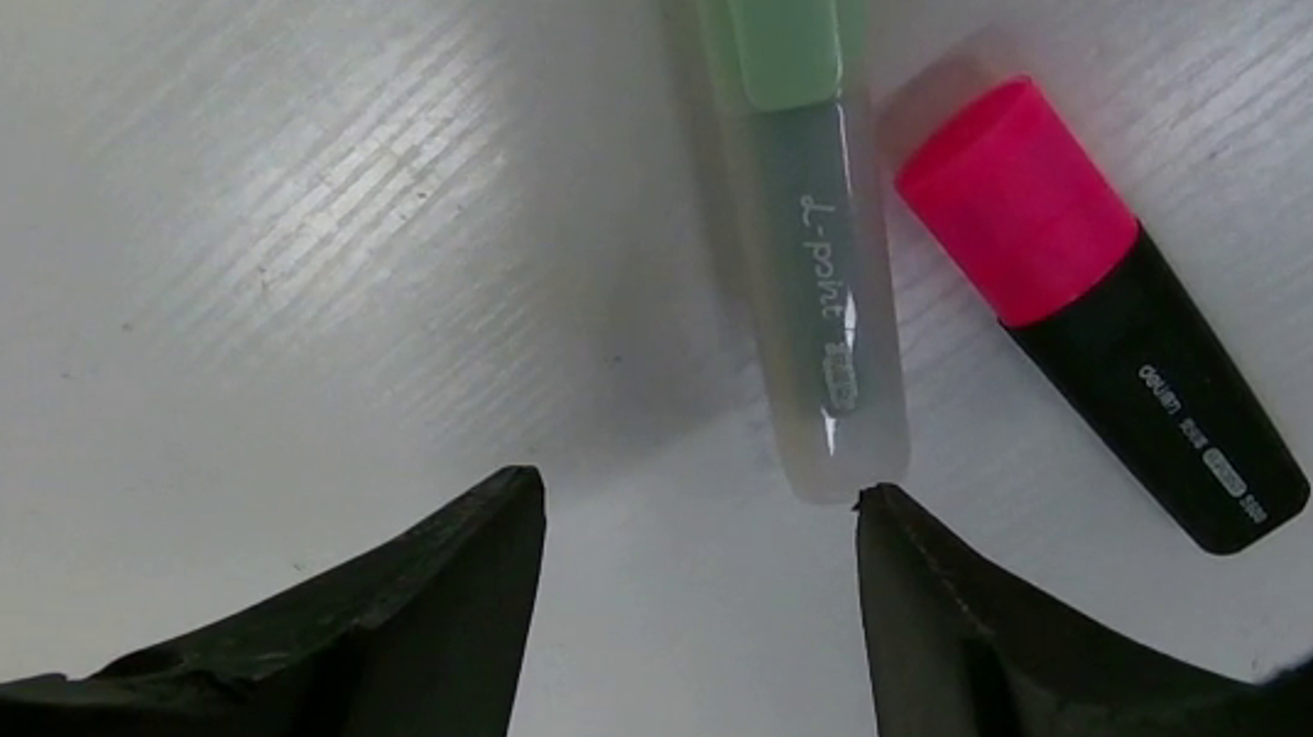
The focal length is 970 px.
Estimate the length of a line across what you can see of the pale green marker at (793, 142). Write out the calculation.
Actual span ≈ 2.2 cm
Edges: (730, 151), (871, 133)
Span in pixels = √((871 - 730)² + (151 - 133)²) = 142 px
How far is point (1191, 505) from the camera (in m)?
0.182
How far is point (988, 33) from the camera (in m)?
0.150
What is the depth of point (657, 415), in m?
0.179
